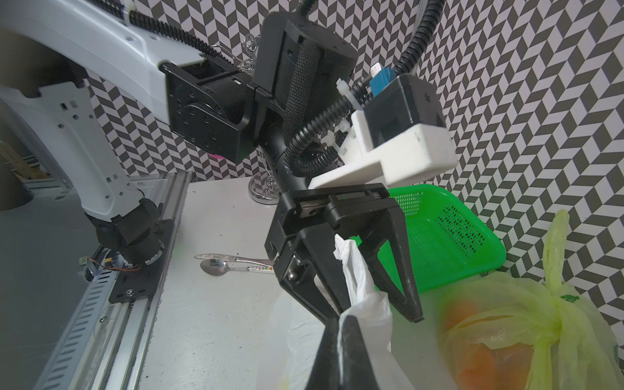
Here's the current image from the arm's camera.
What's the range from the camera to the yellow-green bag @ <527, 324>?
285 mm
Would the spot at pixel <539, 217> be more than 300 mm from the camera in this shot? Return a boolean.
true
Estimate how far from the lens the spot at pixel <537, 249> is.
431 mm
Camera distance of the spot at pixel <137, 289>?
428 mm
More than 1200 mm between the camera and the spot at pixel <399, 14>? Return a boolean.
false
